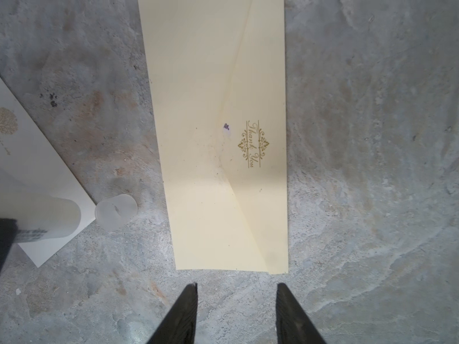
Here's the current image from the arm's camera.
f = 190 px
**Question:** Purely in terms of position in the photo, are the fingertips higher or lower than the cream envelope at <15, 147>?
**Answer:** lower

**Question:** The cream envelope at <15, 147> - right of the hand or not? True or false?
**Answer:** false

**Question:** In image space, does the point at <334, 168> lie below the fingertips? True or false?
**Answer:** false

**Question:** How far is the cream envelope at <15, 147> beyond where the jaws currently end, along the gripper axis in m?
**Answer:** 0.129 metres

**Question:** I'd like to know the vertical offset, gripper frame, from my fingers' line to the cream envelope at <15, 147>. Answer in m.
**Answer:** 0.034 metres up

